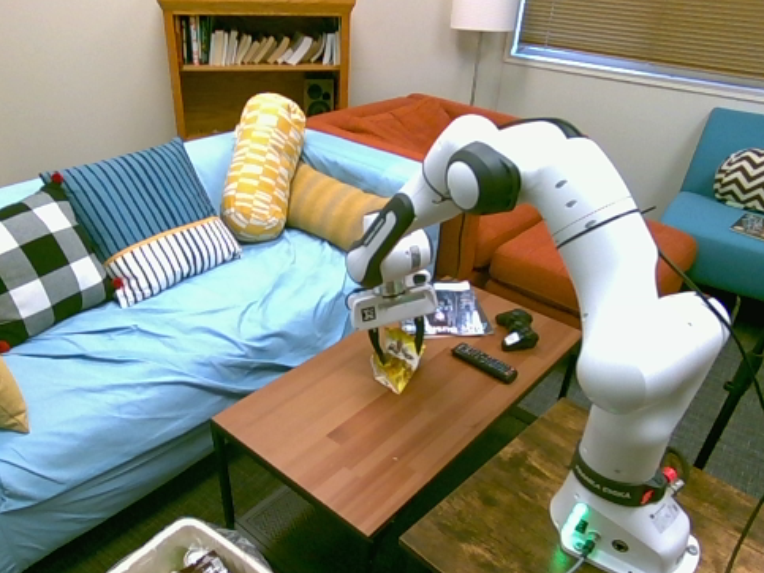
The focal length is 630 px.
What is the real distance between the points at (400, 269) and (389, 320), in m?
0.192
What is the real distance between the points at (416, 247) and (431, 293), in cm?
18.5
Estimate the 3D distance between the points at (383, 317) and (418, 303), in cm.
8.5
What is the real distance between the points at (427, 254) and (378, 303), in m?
0.182
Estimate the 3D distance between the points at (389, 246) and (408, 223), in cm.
6.6
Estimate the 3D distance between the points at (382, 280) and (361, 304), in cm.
15.8
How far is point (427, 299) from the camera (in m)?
1.404
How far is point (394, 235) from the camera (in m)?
1.109
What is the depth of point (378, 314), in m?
1.391
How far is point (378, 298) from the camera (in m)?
1.377
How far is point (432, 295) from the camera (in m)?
1.398
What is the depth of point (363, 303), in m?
1.373
